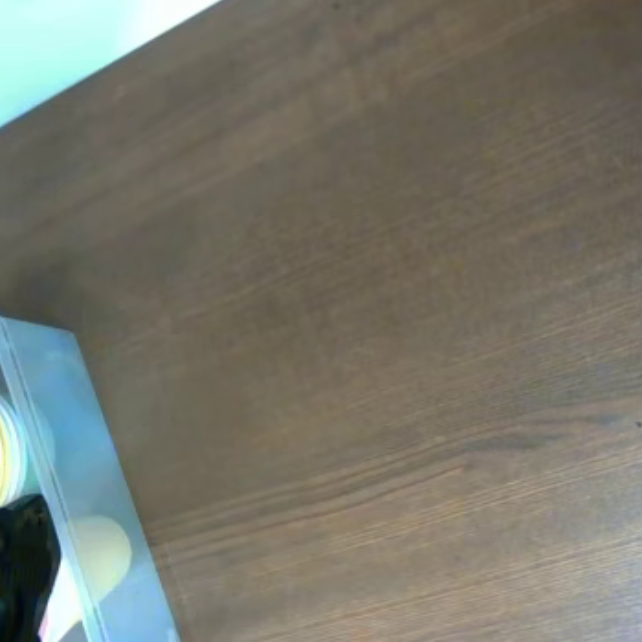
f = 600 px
Estimate the straight-line distance from the gripper tips to the container at (43,378).
404 mm
